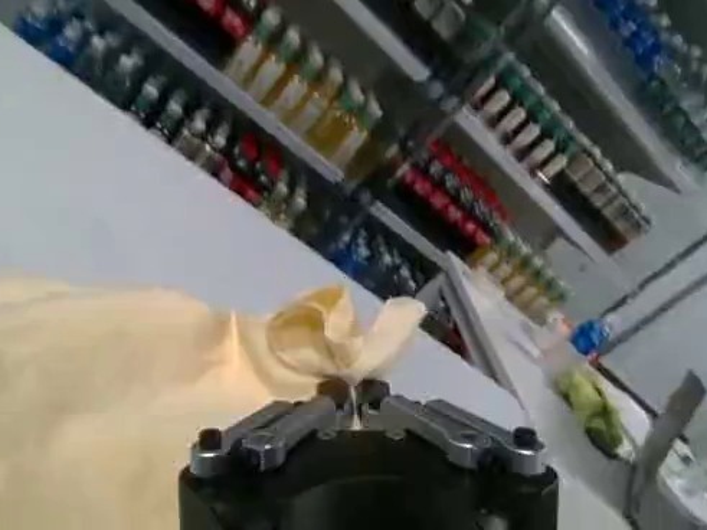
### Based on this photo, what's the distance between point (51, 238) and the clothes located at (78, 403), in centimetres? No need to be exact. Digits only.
14

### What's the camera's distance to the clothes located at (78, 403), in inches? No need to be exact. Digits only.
10

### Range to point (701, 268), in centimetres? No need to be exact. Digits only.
255

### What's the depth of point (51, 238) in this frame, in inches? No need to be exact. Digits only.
13

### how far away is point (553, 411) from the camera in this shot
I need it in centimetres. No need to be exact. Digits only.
99

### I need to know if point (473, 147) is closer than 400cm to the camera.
yep

